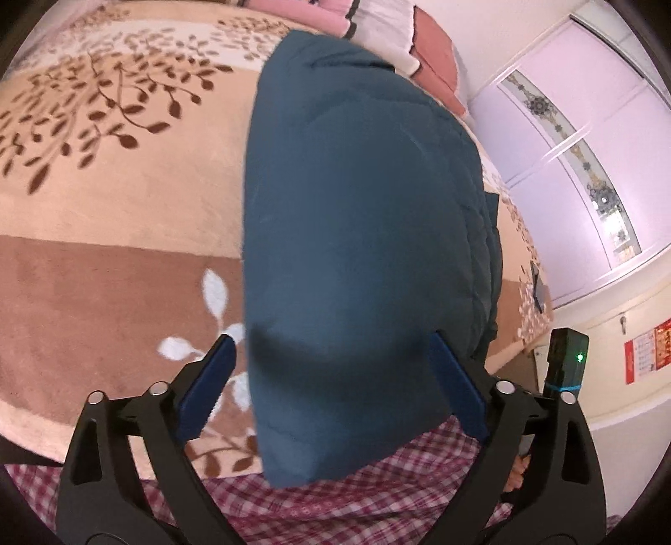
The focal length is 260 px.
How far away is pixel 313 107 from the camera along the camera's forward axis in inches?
5.40

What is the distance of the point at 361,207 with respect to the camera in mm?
124

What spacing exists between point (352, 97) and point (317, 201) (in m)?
0.080

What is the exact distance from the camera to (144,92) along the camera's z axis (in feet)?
0.613

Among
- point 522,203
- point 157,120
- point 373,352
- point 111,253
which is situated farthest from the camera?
point 522,203

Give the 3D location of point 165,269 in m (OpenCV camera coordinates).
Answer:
(-0.119, 0.000, 0.157)

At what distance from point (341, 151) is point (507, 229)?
68.7 cm

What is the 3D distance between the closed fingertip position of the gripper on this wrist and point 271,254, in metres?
0.052

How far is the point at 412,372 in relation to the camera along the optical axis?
12.4 cm

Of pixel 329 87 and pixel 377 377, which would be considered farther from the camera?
pixel 329 87

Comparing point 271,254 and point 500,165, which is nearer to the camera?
point 271,254

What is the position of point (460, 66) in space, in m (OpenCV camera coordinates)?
(0.806, -1.262, 1.069)

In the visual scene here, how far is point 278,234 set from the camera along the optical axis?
0.131 m

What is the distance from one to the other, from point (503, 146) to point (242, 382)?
6.697 ft

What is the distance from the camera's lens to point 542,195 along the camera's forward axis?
47.28 inches

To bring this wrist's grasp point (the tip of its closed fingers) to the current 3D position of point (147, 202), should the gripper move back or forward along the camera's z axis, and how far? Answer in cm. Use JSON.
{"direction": "forward", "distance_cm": 3.2}

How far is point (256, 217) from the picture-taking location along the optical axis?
142mm

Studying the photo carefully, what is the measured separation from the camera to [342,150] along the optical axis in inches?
5.07

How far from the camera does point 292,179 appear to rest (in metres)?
0.132

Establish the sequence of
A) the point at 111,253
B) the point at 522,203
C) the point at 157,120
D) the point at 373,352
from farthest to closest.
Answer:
1. the point at 522,203
2. the point at 157,120
3. the point at 111,253
4. the point at 373,352

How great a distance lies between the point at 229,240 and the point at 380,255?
127 millimetres

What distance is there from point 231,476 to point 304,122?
24.8cm

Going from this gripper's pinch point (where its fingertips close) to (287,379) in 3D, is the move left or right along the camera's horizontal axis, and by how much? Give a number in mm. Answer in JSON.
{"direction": "left", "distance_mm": 21}

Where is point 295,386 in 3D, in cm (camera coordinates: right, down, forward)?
(-1.7, 5.6, 11.4)

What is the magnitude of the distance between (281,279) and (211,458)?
5.59 inches

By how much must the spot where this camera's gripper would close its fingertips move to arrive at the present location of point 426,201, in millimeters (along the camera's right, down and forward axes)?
(55, -74, 8)
